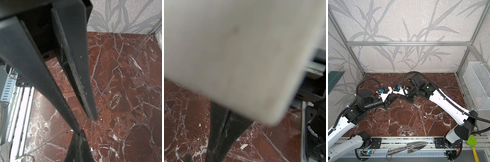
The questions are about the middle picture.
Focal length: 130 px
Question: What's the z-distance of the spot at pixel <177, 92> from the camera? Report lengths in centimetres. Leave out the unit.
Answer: 54.4

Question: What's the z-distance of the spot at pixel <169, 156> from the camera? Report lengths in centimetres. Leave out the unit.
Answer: 35.0

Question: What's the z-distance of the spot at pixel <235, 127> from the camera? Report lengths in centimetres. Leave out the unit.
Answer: 9.7

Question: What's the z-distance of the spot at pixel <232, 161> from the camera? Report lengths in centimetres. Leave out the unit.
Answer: 39.5

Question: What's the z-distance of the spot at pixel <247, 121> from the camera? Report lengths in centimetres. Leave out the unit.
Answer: 9.6

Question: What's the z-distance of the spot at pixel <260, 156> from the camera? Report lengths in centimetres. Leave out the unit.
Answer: 42.7

